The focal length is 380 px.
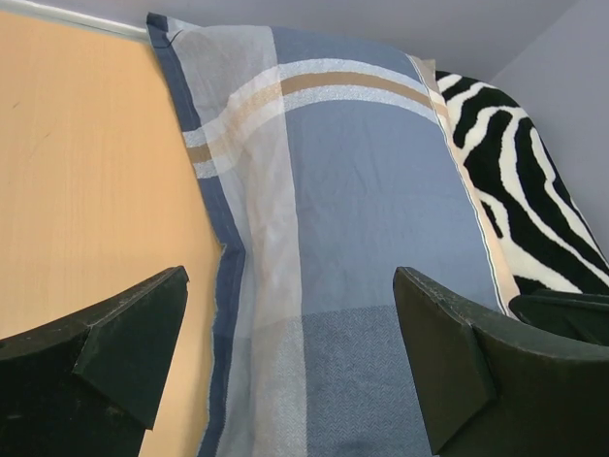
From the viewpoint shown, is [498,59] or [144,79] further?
[498,59]

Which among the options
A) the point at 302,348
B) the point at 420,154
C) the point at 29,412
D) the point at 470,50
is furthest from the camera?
the point at 470,50

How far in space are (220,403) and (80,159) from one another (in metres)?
0.328

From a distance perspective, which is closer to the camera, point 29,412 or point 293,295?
point 29,412

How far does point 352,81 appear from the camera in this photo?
449 mm

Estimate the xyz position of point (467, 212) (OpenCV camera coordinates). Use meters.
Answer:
(0.177, -0.018, 0.410)

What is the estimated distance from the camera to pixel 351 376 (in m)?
0.318

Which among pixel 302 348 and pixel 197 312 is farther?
pixel 197 312

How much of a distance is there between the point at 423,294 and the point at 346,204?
264mm

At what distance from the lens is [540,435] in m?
0.063

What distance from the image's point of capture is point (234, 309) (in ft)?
1.444

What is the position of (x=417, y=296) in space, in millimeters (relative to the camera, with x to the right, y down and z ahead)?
(37, 22, 123)

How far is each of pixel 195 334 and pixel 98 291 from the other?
0.365 feet

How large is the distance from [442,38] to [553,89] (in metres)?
0.242

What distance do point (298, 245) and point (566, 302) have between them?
221mm

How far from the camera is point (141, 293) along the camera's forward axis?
0.372 feet

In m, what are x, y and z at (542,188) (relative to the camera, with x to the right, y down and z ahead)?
(0.376, -0.063, 0.594)

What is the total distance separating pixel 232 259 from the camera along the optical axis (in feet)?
1.526

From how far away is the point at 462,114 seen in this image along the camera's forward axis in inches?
24.38

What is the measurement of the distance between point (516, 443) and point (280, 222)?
0.333m

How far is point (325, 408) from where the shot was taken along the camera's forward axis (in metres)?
0.313

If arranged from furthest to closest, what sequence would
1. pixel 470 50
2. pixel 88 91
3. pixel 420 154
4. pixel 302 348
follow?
pixel 470 50 > pixel 88 91 > pixel 420 154 > pixel 302 348

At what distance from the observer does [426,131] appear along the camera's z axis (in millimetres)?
447
